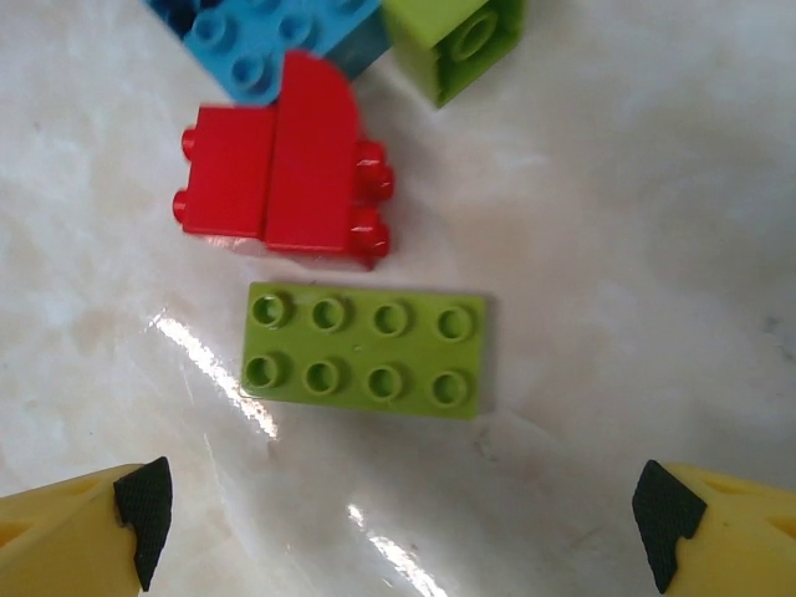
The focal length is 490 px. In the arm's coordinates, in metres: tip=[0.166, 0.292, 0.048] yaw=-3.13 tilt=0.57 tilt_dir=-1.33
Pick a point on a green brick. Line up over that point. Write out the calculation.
Green brick: at (386, 351)
Where the gripper would land: (421, 449)
Error right in the picture ≈ -0.008 m
Error up in the picture ≈ 0.027 m
Picture right, in the arm's axes = (cos(yaw), sin(yaw)) = (cos(-3.13), sin(-3.13)) = (-1.000, -0.012)
Picture up, in the arm's axes = (-sin(yaw), cos(yaw)) = (0.012, -1.000)
Move = error right × picture right + error up × picture up = -0.008 × (-1.000, -0.012) + 0.027 × (0.012, -1.000) = (0.008, -0.027) m
New position = tip + move = (0.166, 0.292) + (0.008, -0.027) = (0.174, 0.265) m
Length of the move = √(0.008² + (-0.027)²) = 0.028 m
Lined up to begin with (within 0.02 m)? 0.028 ≥ 0.02, so no
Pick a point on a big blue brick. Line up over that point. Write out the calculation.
Big blue brick: at (239, 37)
Where the gripper would land: (421, 449)
Error right in the picture ≈ -0.046 m
Error up in the picture ≈ 0.110 m
Picture right, in the arm's axes = (cos(yaw), sin(yaw)) = (cos(-3.13), sin(-3.13)) = (-1.000, -0.012)
Picture up, in the arm's axes = (-sin(yaw), cos(yaw)) = (0.012, -1.000)
Move = error right × picture right + error up × picture up = -0.046 × (-1.000, -0.012) + 0.110 × (0.012, -1.000) = (0.047, -0.109) m
New position = tip + move = (0.166, 0.292) + (0.047, -0.109) = (0.213, 0.183) m
Length of the move = √(0.047² + (-0.109)²) = 0.119 m
Lined up to begin with (within 0.02 m)? 0.119 ≥ 0.02, so no
